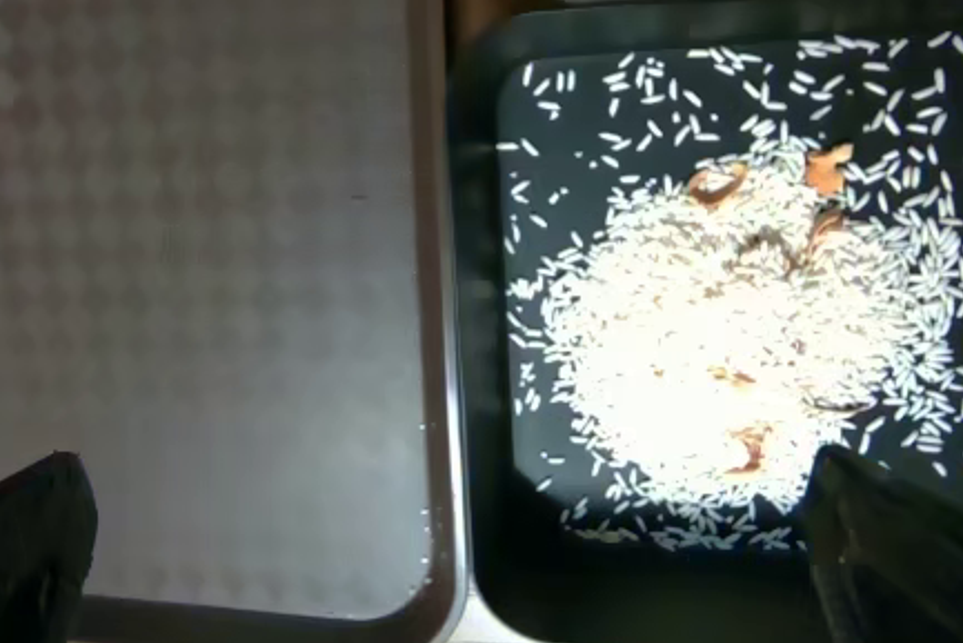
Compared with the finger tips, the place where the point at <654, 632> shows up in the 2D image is lower.
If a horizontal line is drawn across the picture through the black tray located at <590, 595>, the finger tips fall above it.
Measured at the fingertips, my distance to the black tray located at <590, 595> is 17.9 cm.
